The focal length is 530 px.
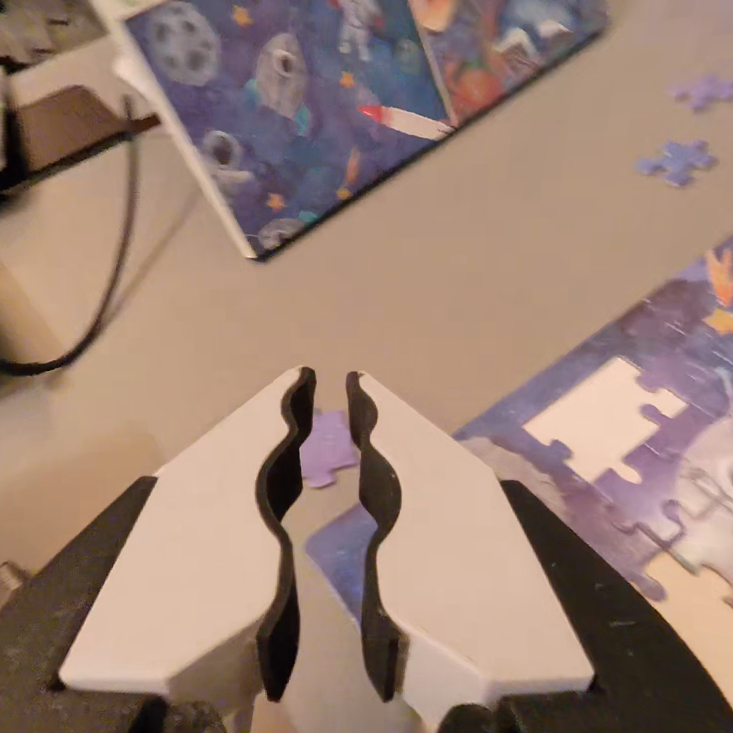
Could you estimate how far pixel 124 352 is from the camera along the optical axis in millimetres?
253

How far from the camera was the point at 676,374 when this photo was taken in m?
0.218

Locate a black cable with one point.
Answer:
(116, 266)

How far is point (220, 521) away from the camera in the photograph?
83 millimetres

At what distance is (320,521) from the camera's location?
0.623 ft

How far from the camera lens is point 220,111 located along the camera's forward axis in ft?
0.862

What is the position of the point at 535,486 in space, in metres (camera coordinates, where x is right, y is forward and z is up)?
(0.061, 0.192, -0.046)

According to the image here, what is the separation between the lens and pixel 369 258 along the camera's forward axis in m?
0.280

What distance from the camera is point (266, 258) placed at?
11.33 inches

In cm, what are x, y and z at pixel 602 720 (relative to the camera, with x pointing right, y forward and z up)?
(2.7, 5.7, -4.1)

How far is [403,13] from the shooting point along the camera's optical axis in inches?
12.24

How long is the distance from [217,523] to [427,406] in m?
0.145

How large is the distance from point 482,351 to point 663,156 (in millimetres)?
165
